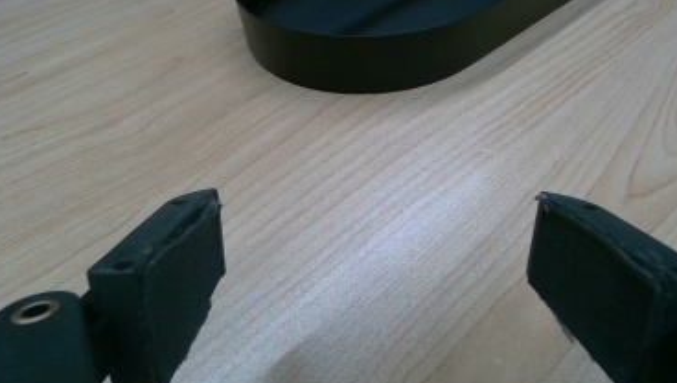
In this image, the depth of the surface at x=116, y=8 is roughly 28 cm.
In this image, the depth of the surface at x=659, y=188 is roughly 15 cm.
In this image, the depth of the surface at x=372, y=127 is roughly 18 cm.
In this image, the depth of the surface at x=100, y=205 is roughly 16 cm.
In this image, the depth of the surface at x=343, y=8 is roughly 25 cm.
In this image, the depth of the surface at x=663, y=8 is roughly 22 cm.
